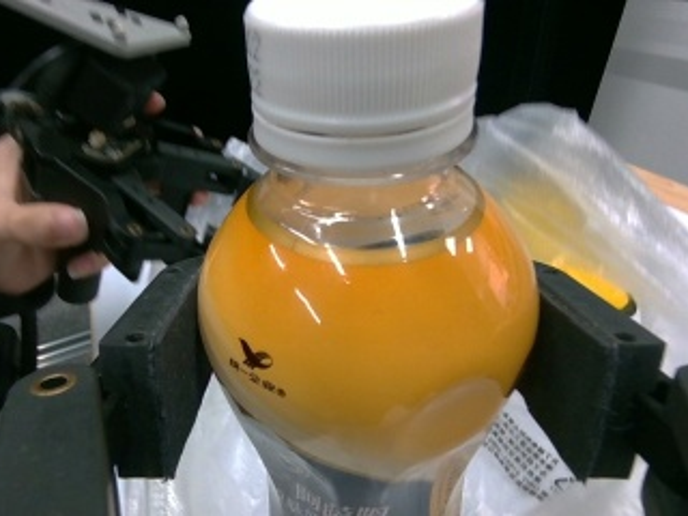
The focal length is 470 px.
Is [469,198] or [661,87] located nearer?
[469,198]

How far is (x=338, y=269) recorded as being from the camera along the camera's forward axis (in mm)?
65

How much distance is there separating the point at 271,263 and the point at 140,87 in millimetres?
181

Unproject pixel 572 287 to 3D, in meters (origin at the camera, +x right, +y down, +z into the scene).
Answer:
(0.043, 0.005, 0.090)

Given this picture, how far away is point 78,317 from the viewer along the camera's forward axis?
51.44 inches

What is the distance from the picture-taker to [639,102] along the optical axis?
1423 mm

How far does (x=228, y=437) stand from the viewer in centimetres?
25.0

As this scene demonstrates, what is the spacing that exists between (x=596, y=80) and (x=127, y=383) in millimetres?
1504

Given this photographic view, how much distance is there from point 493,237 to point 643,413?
35mm

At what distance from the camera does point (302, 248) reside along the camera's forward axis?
0.067m

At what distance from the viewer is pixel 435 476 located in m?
0.080

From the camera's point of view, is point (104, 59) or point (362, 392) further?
point (104, 59)

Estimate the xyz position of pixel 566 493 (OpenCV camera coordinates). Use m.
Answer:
(0.104, 0.110, 0.224)

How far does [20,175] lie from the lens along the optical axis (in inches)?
8.56

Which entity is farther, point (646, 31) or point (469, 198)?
point (646, 31)

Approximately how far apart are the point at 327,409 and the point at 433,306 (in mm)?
21

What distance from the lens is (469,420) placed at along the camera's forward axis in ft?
0.238

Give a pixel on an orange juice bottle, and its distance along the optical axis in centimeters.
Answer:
[368,302], 6.4 centimeters
